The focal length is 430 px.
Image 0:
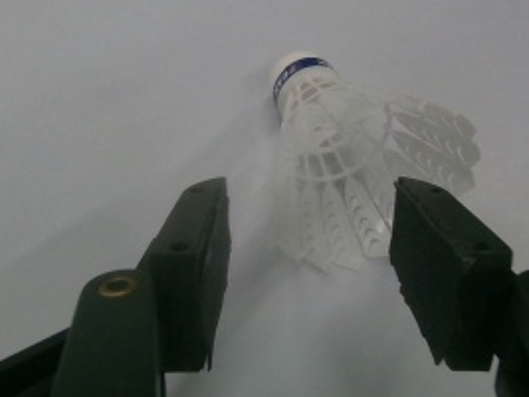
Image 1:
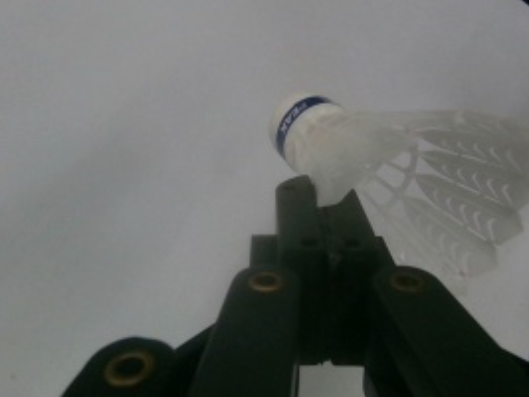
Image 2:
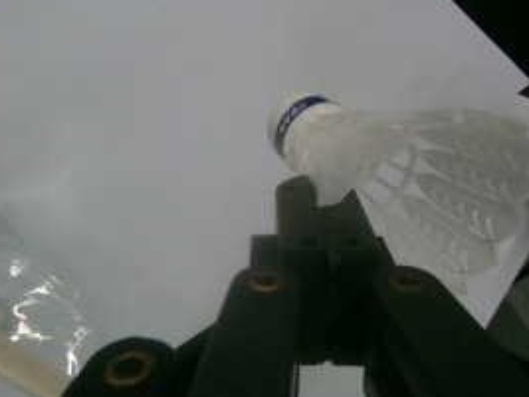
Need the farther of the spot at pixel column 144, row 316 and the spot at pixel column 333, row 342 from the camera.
spot at pixel column 144, row 316
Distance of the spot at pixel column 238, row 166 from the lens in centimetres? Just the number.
37.0
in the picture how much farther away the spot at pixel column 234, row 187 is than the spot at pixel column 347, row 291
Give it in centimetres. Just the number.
28.2
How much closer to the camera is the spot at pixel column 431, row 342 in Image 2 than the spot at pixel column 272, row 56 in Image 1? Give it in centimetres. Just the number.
23.8
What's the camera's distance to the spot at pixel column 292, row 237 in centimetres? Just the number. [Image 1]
8.6
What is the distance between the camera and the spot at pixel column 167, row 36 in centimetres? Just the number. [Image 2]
38.6
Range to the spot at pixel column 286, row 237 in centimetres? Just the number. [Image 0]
14.5
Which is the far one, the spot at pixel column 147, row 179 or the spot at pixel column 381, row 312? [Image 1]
spot at pixel column 147, row 179
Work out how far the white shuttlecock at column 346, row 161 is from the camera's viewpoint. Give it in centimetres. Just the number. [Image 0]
15.5
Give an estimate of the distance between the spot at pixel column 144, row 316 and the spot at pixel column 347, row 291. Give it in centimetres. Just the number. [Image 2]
25.8
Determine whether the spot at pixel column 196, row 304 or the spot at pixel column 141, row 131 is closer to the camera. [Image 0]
spot at pixel column 196, row 304
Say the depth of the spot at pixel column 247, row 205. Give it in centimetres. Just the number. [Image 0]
14.8
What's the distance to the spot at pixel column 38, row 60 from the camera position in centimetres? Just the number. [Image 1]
24.5
